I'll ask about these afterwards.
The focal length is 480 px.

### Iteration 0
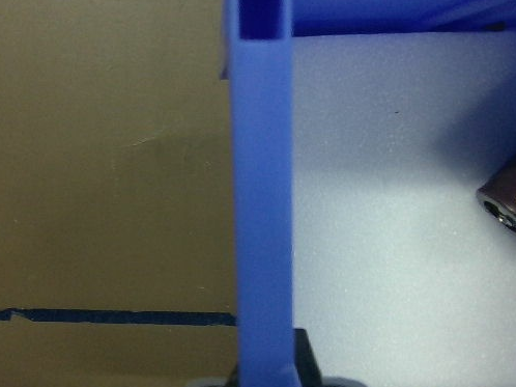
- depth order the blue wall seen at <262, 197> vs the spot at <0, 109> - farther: The spot at <0, 109>
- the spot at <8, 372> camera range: 35.0 centimeters
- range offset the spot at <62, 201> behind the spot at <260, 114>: 23.7 centimeters

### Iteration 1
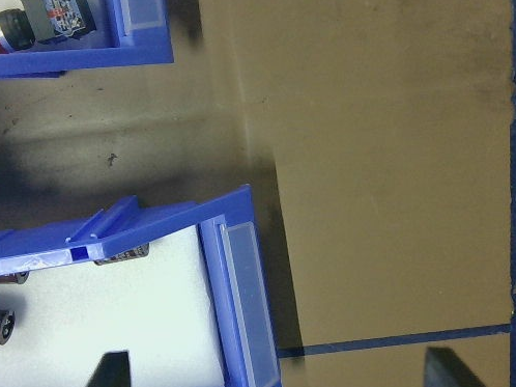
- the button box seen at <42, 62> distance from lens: 28.9 centimeters
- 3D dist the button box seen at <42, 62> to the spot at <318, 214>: 25.7 centimeters
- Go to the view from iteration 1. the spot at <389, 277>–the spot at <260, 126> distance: 18.4 centimeters
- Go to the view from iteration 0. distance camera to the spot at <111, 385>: 34.9 centimeters
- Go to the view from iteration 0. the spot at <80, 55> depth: 30.9 centimeters
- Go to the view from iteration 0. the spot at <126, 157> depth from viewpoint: 32.0 centimeters
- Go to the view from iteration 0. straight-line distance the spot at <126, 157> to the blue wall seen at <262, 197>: 24.5 centimeters
